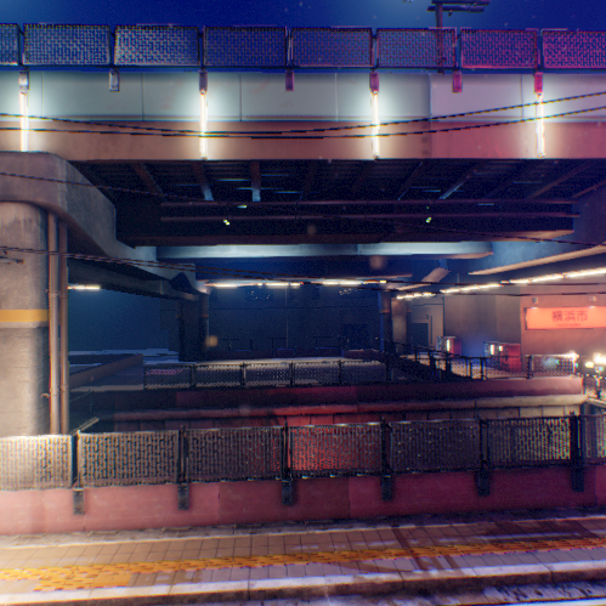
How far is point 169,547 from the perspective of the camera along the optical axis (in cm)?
792

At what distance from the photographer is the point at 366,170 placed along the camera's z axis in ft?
40.9

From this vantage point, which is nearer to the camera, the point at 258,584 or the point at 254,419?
the point at 258,584

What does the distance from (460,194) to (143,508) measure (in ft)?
48.9

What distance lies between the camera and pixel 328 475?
8.84 metres

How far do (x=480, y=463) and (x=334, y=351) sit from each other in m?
33.0

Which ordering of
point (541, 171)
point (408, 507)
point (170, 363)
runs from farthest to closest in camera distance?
1. point (170, 363)
2. point (541, 171)
3. point (408, 507)

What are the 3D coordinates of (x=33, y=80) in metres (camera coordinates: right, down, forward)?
(-7.67, -6.31, 10.70)

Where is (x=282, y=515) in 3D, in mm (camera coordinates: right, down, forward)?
(-498, 4909, 8909)

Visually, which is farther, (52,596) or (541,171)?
(541,171)

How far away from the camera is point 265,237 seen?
49.7 ft

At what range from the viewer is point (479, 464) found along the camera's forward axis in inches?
364

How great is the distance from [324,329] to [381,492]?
144ft

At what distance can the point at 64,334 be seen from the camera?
10.9 m

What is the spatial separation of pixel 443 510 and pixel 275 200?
36.9ft

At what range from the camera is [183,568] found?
7227mm

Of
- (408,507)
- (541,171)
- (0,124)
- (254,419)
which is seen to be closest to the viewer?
(408,507)

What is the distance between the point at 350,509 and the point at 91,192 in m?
11.9

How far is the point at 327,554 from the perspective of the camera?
7.71 meters

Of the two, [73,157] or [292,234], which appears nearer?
[73,157]

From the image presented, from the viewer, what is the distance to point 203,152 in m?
11.0

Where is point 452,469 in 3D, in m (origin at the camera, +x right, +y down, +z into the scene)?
(3.44, 3.86, 9.17)

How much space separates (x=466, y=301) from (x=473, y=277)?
458 inches
